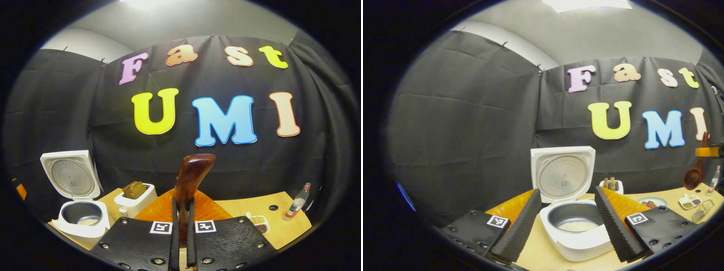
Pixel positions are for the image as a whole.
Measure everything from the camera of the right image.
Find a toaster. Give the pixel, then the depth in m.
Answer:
[612, 186], 0.510 m

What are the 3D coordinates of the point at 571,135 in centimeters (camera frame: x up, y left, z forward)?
(0.2, -23.2, 99.3)

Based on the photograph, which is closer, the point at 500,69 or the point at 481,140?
the point at 481,140

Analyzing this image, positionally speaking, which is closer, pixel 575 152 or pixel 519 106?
pixel 575 152

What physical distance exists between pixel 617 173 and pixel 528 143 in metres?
0.834

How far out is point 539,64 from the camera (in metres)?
1.381

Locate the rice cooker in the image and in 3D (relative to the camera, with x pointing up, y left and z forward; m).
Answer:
(574, 225), at (-0.433, -0.107, 0.355)

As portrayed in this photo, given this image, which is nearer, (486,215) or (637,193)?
(486,215)

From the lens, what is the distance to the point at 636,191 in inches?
24.14

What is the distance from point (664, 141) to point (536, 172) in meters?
0.904

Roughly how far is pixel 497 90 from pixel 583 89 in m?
0.762

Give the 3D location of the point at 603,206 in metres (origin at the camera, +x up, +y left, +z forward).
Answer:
(-0.081, -0.056, 0.088)

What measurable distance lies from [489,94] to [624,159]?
1.166 meters

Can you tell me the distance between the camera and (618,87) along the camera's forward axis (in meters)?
0.798

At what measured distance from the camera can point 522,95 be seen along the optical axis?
1.114m

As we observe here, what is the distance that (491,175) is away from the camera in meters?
0.789

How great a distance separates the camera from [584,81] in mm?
1013

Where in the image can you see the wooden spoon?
[694, 173]

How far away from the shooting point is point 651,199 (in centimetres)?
41.7

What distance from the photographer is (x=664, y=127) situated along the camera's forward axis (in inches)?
21.22
